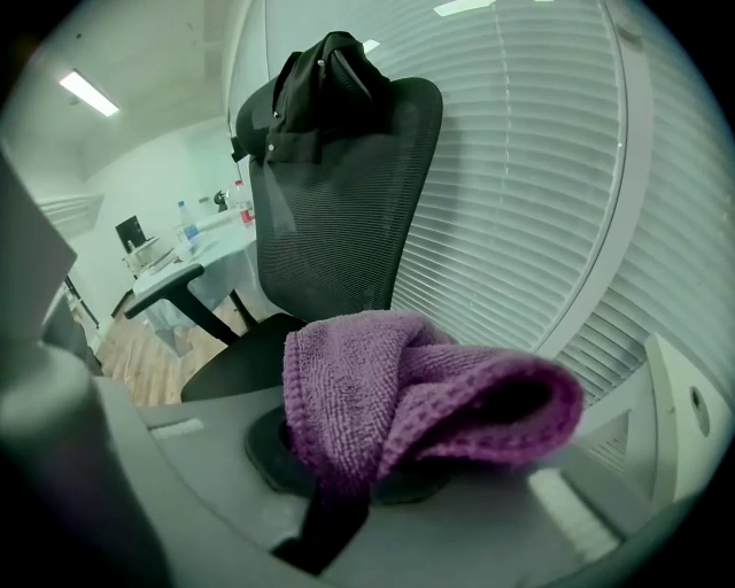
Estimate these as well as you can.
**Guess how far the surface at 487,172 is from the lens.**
8.2 inches

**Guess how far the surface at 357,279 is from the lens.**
13.1 inches

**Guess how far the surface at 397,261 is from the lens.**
10.9 inches

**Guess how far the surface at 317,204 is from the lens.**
12.9 inches

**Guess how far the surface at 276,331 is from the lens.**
21.3 inches

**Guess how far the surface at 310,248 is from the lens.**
14.6 inches

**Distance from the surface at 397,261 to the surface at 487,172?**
8.1 inches

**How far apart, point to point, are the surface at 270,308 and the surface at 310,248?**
16.1 inches

